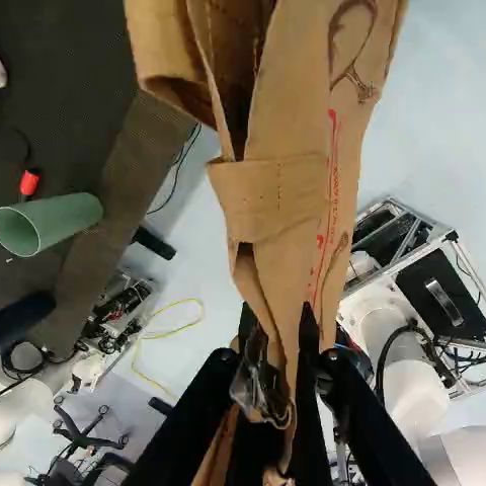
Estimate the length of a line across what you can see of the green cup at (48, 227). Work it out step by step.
Real size: about 8.4 cm
Edge pixels: (43, 199), (52, 244)
Size in the image = sqrt((52 - 43)^2 + (244 - 199)^2) = 46 px
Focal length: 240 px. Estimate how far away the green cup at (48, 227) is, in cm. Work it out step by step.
Depth = focal length * real size / size in the image = 240 * 8.4 / 46 = 43.8 cm
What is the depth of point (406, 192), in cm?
105.2
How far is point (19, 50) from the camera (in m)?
0.430
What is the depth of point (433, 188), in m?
1.033
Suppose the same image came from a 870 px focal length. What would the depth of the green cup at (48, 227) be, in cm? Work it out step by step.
Depth = focal length * real size / size in the image = 870 * 8.4 / 46 = 158.9 cm
